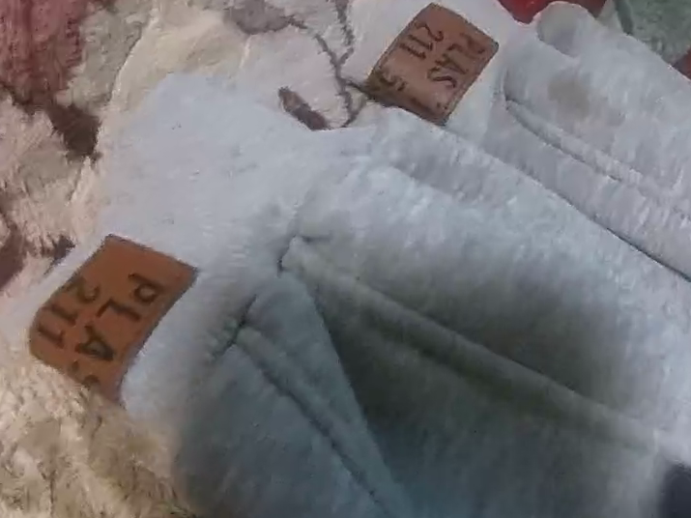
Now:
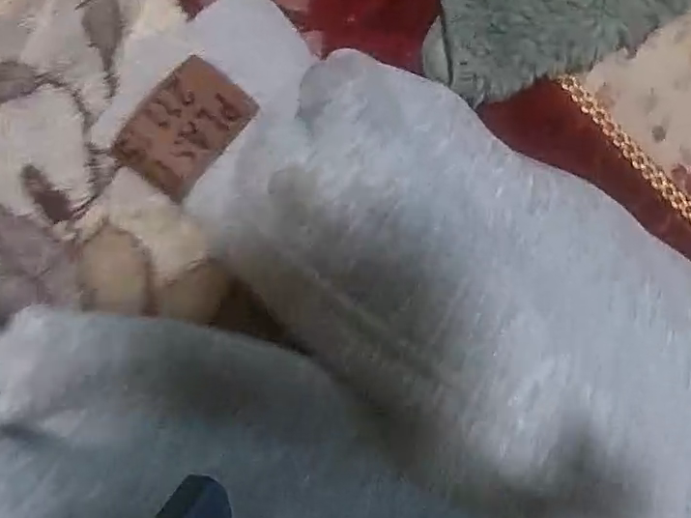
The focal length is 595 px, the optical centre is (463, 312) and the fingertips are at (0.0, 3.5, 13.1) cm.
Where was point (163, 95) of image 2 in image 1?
[414, 32]
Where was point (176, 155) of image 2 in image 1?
[434, 80]
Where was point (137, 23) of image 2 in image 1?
out of view
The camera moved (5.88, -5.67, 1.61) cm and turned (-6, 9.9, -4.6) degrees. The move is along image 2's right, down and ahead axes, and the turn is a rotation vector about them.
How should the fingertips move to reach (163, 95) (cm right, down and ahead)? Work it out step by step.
Match in image 1: (414, 32)
Lens distortion: too large to triangulate
Depth ≈ 17.6 cm
Right of the camera ≈ -10.3 cm
Down from the camera ≈ -7.5 cm
Offset = (right, down, depth) - fingertips = (-10.3, -7.5, 17.6) - (0.0, 3.5, 13.1) = (-10.3, -11.0, 4.5) cm
If I closed now, would that point be between the fingertips? no
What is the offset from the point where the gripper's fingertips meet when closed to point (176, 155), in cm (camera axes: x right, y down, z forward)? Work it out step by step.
Match in image 1: (434, 80)
Lens distortion: too large to triangulate
Depth ≈ 17.8 cm
Right of the camera ≈ -9.6 cm
Down from the camera ≈ -5.3 cm
Offset = (right, down, depth) - fingertips = (-9.6, -5.3, 17.8) - (0.0, 3.5, 13.1) = (-9.6, -8.8, 4.7) cm
If I closed now, would that point be between the fingertips? no
